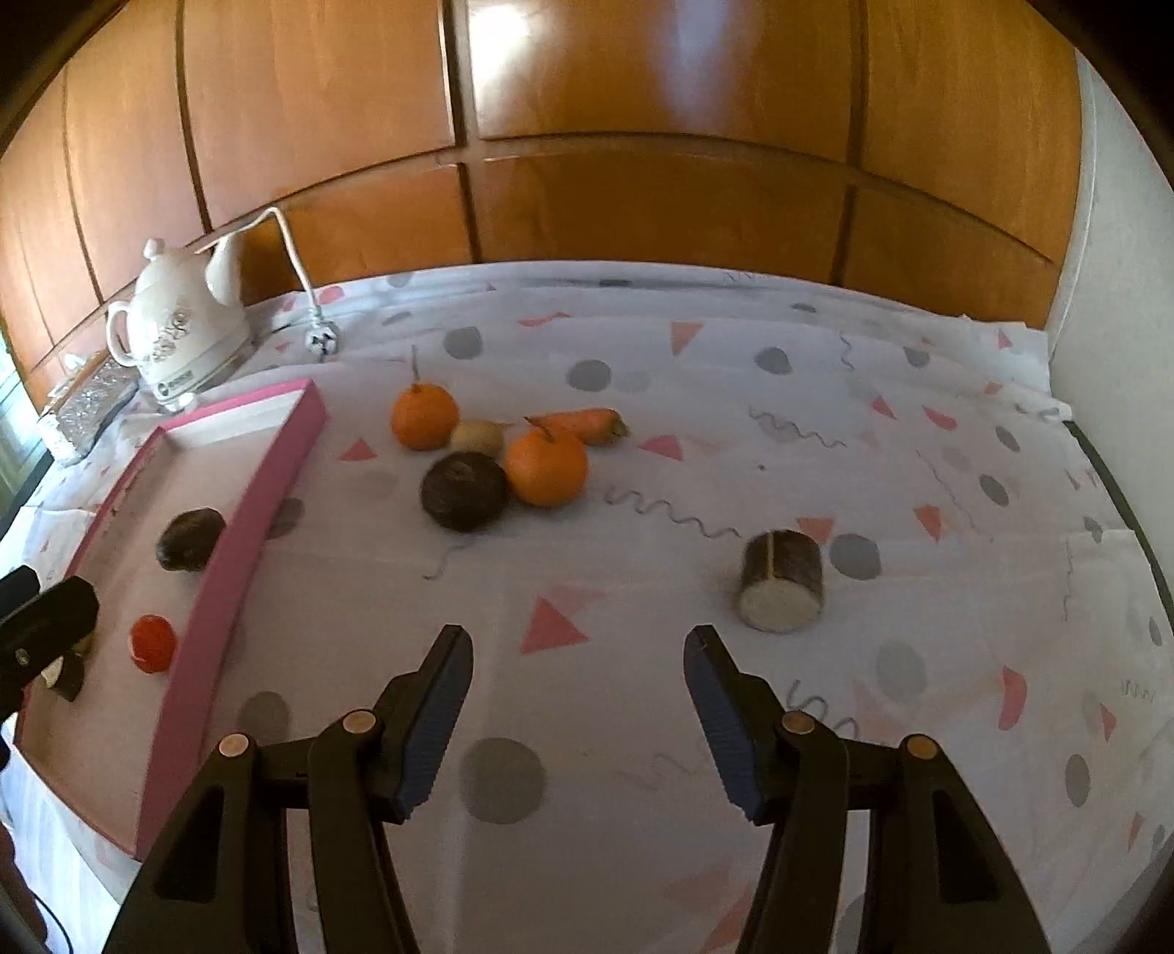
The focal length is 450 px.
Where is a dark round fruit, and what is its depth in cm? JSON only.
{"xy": [462, 488], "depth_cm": 20.1}
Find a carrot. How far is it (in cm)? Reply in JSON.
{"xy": [596, 425], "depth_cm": 23.9}
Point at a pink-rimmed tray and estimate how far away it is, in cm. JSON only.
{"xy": [193, 465], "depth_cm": 25.4}
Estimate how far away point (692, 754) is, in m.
0.136
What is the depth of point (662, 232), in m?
0.378
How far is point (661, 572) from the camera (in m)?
0.191
